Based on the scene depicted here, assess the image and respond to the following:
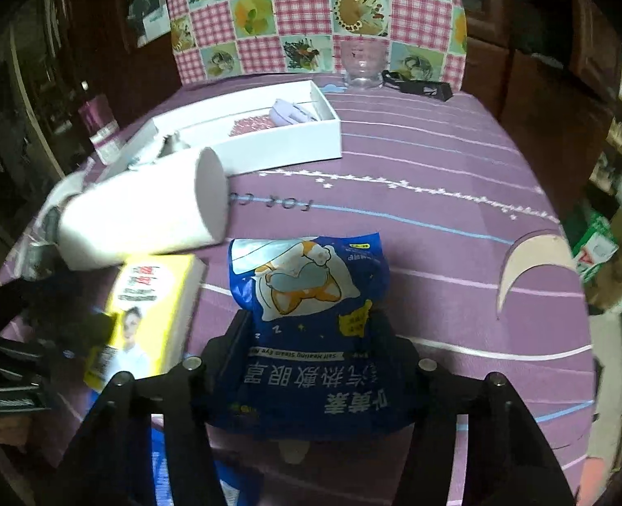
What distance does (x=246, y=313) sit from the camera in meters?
0.11

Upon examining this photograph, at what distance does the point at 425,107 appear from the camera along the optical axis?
0.32m

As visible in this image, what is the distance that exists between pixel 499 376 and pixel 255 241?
0.14 m

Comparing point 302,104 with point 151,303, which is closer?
point 151,303

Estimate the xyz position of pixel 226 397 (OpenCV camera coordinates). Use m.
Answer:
(-0.028, 0.048, 0.071)

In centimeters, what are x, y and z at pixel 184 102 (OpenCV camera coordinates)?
(-31.6, -37.7, 49.2)

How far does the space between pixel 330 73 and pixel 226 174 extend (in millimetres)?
459

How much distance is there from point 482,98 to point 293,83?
1.459 ft

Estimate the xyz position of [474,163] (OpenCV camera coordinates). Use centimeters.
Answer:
(17.5, -9.5, 21.5)

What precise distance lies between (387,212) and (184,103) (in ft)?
1.94

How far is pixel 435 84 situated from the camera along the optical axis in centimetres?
35.1

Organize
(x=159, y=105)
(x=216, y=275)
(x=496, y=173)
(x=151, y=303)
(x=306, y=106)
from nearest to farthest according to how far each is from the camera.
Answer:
1. (x=151, y=303)
2. (x=216, y=275)
3. (x=496, y=173)
4. (x=306, y=106)
5. (x=159, y=105)

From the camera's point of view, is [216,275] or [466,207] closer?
[216,275]

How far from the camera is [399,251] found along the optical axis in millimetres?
156

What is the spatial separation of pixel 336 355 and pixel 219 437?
0.07 metres

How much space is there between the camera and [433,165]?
214 millimetres

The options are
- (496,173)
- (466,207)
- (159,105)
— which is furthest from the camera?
(159,105)

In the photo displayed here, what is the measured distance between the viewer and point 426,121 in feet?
0.92

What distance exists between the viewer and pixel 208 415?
0.06 m

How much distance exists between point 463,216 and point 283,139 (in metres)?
0.16

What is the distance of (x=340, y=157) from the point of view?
0.743ft

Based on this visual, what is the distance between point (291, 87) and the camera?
0.32 metres

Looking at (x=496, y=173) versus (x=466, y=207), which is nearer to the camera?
(x=466, y=207)
